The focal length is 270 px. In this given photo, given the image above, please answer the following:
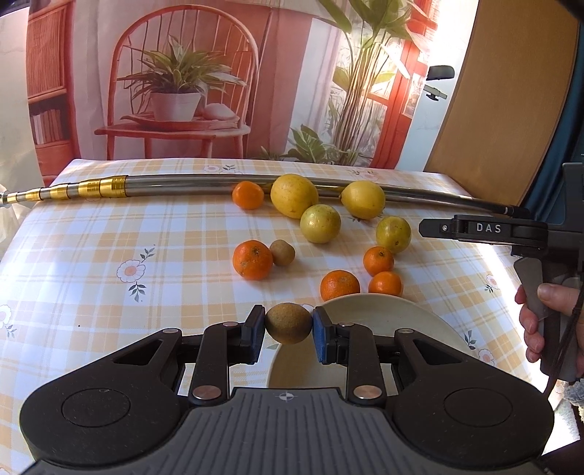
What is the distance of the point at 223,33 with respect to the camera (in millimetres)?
511

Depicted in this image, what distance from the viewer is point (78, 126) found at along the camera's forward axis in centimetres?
56.4

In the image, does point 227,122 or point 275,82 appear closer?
point 275,82

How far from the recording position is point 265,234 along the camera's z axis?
31.9 centimetres

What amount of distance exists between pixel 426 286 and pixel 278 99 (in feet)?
2.014

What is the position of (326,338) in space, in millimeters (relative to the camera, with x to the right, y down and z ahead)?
(16, 36, 104)

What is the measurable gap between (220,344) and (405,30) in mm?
867

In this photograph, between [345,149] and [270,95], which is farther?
[345,149]

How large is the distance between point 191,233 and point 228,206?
0.071 metres

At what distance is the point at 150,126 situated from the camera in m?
0.643

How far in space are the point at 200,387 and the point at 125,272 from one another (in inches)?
8.86

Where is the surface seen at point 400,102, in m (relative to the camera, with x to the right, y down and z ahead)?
(0.347, -0.439, 0.697)

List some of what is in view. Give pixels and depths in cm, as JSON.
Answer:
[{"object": "metal pole", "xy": [183, 181], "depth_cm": 33.9}, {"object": "printed backdrop", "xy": [183, 73], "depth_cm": 56.4}, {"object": "cream plate", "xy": [393, 315], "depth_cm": 23.8}, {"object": "brown kiwi", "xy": [288, 323], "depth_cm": 13.1}]

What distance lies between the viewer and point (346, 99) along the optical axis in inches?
26.96

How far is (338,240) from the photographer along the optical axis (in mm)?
336

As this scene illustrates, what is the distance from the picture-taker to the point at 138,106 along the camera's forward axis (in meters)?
0.595

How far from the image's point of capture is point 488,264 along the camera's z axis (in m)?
0.357

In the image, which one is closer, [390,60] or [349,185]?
[349,185]
